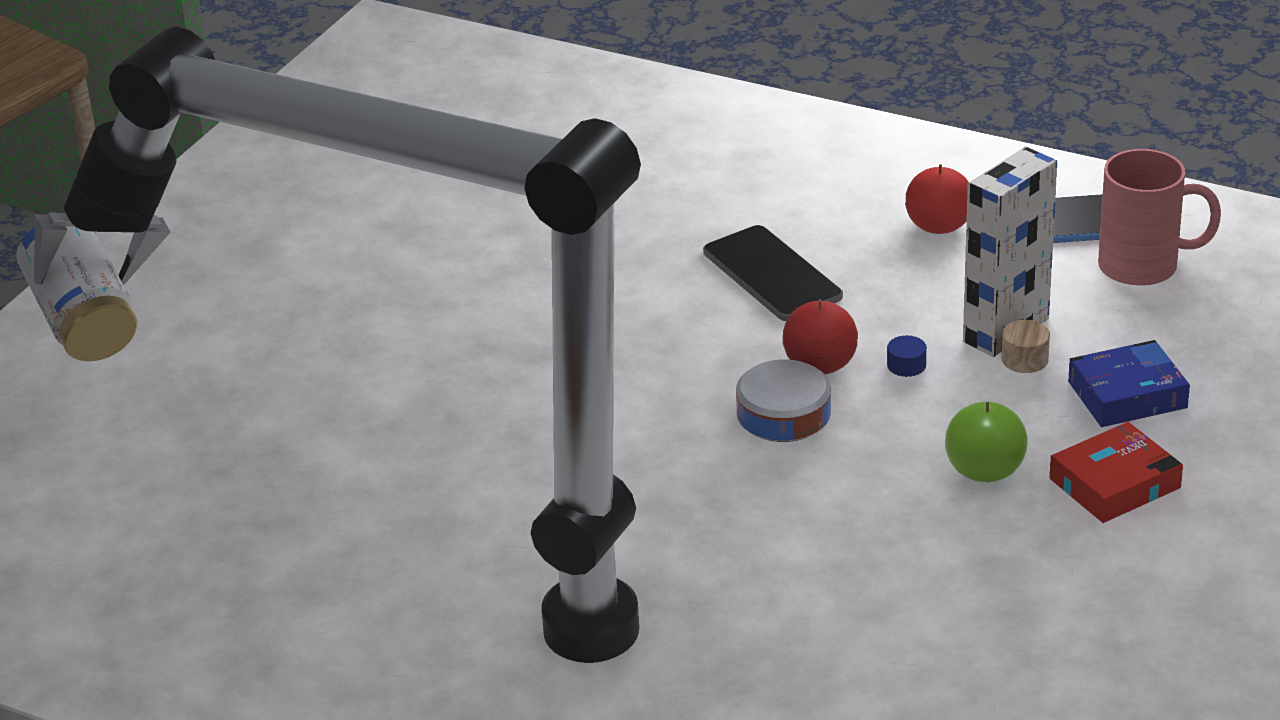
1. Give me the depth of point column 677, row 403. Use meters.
2.52 m
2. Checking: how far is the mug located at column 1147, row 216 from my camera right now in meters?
2.59 m
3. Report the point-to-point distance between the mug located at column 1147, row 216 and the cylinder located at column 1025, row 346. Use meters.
0.19 m
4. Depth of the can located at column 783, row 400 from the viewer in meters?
2.46 m
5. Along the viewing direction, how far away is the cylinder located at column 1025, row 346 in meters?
2.52 m
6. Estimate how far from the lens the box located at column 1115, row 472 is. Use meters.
2.37 m
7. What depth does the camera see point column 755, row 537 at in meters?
2.36 m
